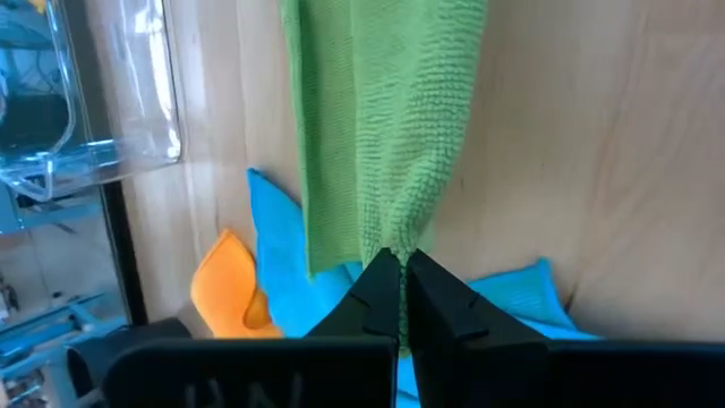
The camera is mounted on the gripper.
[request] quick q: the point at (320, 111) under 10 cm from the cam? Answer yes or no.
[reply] no
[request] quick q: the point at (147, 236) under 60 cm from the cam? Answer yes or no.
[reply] yes
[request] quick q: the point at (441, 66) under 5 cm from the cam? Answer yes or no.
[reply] no
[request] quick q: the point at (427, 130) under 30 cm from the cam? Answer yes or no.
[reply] yes
